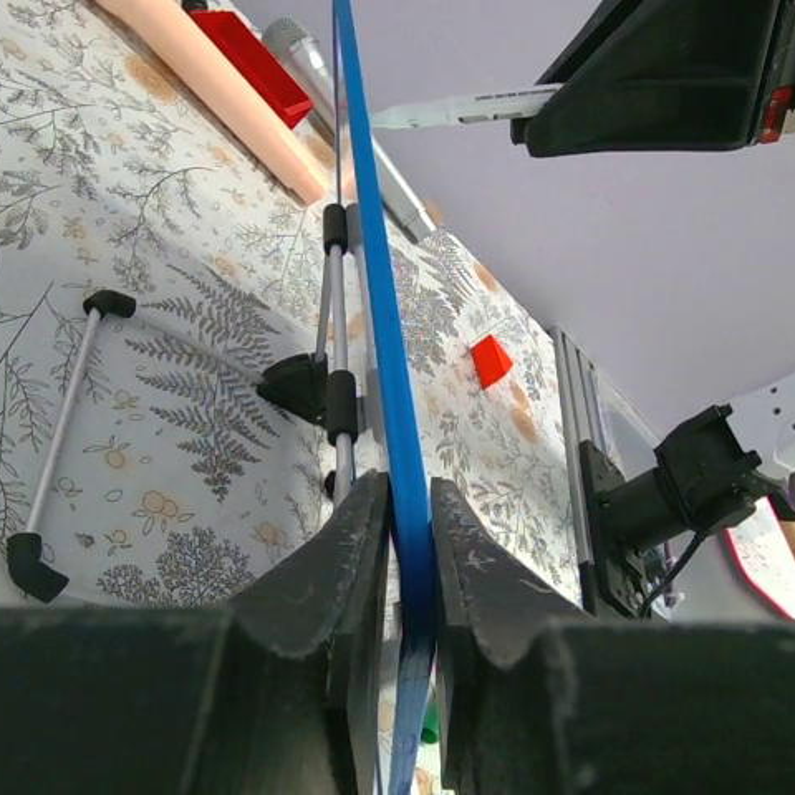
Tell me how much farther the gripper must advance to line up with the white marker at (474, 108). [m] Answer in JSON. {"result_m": 0.164}
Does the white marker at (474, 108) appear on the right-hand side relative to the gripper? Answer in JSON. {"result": true}
